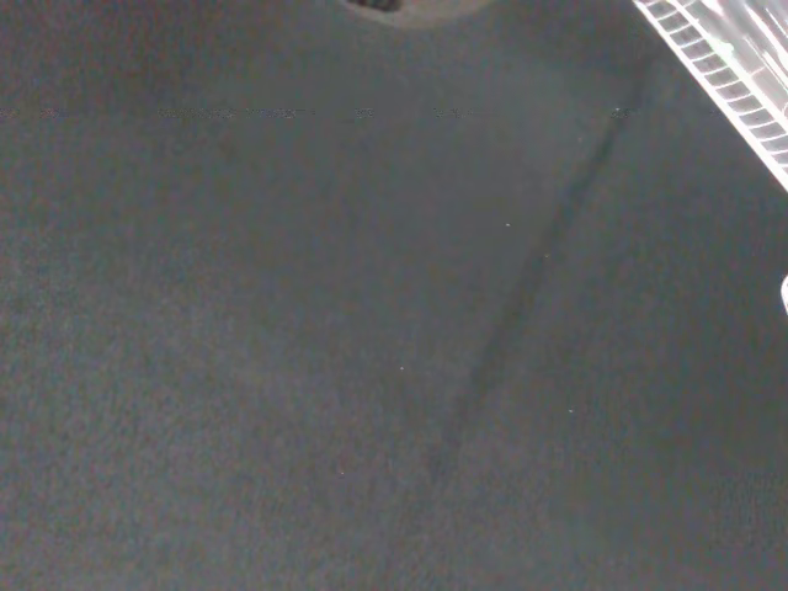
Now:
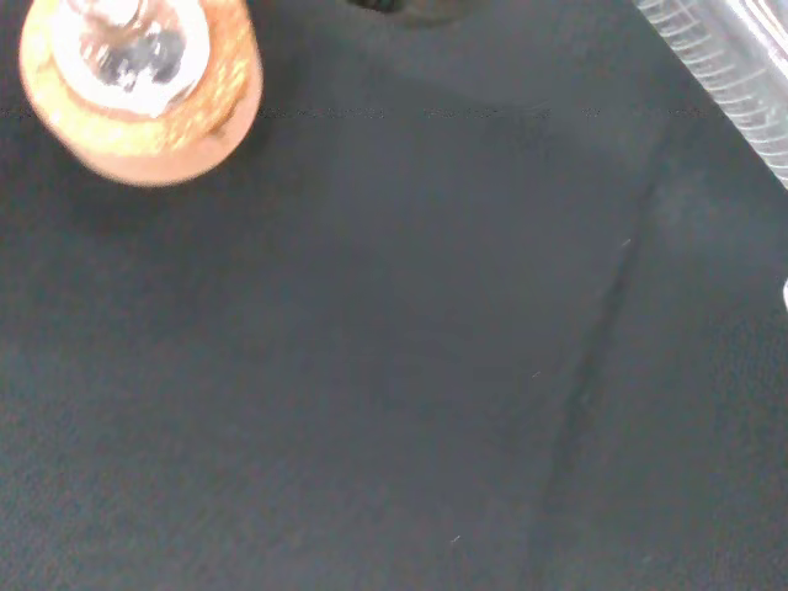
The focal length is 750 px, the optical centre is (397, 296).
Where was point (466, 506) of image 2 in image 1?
[413, 341]
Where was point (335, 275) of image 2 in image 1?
[320, 79]
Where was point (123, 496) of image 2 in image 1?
[58, 277]
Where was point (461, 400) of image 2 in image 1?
[427, 238]
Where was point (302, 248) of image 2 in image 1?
[288, 40]
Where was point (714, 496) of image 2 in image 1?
[638, 365]
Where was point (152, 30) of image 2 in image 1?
out of view
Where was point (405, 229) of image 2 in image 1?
[403, 44]
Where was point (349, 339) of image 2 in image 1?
[324, 153]
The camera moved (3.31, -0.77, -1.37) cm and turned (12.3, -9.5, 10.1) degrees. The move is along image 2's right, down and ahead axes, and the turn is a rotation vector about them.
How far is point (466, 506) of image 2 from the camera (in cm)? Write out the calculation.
Same point in image 1: (413, 341)
Lens distortion: small
Corrected for the turn = (413, 341) rotated by (-12.3, 9.5, -10.1) degrees = (565, 494)
Parallax in x = 565 − 466 = 99 px
Pixels from centre = 565 − 397 = 168 px
Depth = (focal length × move right − pixels from centre × move ahead) / parallax = (750 × 3.31 − 168 × (-1.37)) / 99 = (2482.5 − (-230.16)) / 99 = 2712.66 / 99 = 27.4 cm
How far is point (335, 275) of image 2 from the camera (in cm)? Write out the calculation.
Same point in image 1: (320, 79)
Lens distortion: small
Corrected for the turn = (320, 79) rotated by (-12.3, 9.5, -10.1) degrees = (424, 251)
Parallax in x = 424 − 335 = 89 px
Pixels from centre = 424 − 397 = 27 px
Depth = (focal length × move right − pixels from centre × move ahead) / parallax = (750 × 3.31 − 27 × (-1.37)) / 89 = (2482.5 − (-36.99)) / 89 = 2519.49 / 89 = 28.3 cm
